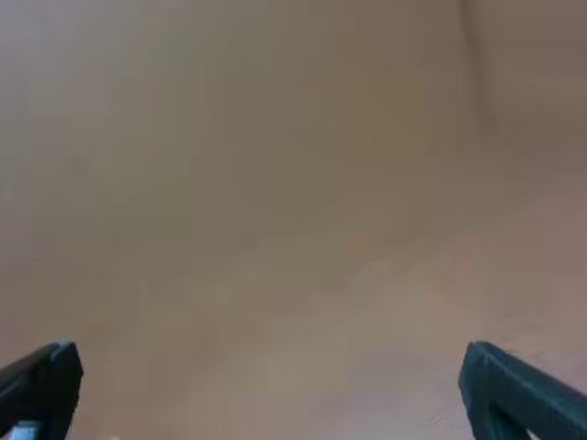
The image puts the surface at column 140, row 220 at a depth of 20in.
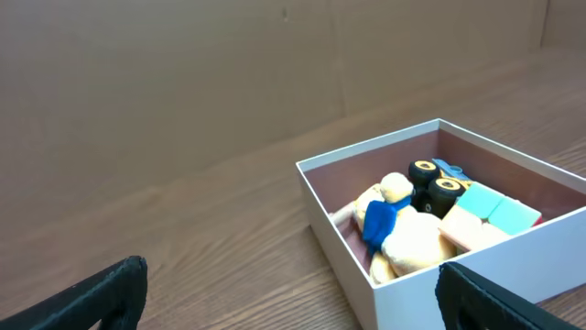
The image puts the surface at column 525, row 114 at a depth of 21in.
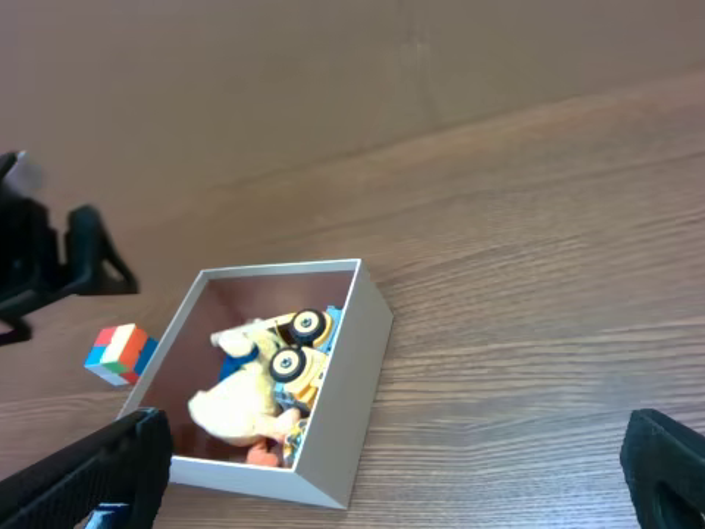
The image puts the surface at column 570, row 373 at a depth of 15in.
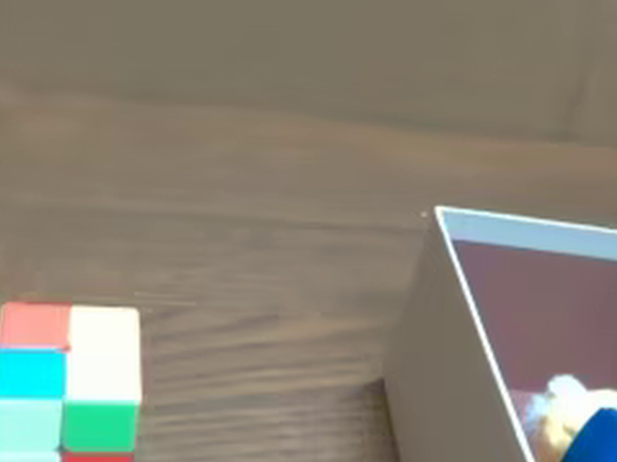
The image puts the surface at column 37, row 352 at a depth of 11in.
